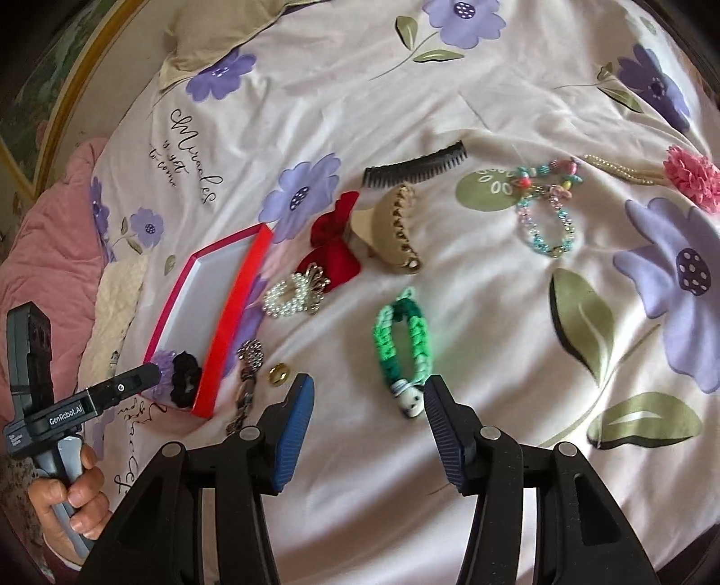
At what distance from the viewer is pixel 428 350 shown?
0.558 feet

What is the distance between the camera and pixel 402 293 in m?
0.21

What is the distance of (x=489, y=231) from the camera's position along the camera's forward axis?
0.678ft

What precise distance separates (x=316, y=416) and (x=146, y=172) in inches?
28.18

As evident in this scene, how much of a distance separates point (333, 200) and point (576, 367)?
33.9cm

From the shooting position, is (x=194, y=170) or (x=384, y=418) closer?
(x=384, y=418)

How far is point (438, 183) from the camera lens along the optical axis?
0.874 feet

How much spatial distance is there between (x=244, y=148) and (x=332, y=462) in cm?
56.0

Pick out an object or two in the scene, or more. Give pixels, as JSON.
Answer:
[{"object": "green braided bracelet", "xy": [401, 342]}]

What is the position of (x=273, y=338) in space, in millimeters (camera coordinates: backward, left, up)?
(-273, 94, -30)

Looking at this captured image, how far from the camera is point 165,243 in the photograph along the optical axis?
584 millimetres

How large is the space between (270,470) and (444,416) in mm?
59

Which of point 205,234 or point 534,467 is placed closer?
point 534,467

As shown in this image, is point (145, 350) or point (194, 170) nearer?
point (145, 350)

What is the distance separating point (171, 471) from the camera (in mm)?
53

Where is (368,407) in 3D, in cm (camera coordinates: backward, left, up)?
(-17.2, -0.2, -6.3)

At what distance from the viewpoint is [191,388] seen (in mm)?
279

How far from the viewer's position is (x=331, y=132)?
16.25 inches
